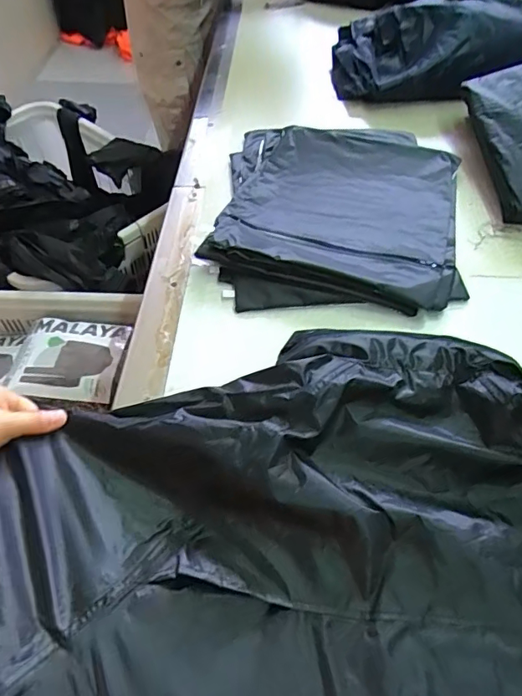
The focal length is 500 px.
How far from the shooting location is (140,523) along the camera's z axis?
41.2cm

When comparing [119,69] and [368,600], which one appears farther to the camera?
[119,69]

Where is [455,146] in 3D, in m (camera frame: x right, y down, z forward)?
(0.312, -0.323, 0.799)

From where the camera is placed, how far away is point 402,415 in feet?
1.471

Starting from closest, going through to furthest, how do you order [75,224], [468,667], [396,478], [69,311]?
[468,667]
[396,478]
[69,311]
[75,224]

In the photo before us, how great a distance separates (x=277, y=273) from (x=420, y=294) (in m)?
0.166

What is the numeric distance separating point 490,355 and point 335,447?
18.0 cm

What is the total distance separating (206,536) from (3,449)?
0.604 ft

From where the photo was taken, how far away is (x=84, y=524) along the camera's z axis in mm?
398

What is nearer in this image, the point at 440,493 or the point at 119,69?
the point at 440,493

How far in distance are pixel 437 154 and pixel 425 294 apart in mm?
306

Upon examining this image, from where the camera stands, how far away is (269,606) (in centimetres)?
37.6

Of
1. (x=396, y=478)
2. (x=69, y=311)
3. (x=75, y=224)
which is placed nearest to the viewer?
(x=396, y=478)

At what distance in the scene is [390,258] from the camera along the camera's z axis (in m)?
0.607

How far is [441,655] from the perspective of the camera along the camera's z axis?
36.1 centimetres

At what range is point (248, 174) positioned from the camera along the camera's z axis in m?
0.732

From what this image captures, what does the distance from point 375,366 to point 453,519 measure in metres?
0.144

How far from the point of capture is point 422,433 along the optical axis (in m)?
0.440

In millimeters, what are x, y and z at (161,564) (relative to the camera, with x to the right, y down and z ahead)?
(-77, 169, 388)

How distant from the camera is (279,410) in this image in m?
0.428

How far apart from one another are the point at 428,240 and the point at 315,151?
0.244m

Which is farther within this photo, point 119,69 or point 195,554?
point 119,69

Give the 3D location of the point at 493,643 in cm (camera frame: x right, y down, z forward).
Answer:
(17.0, 21.6, 36.4)
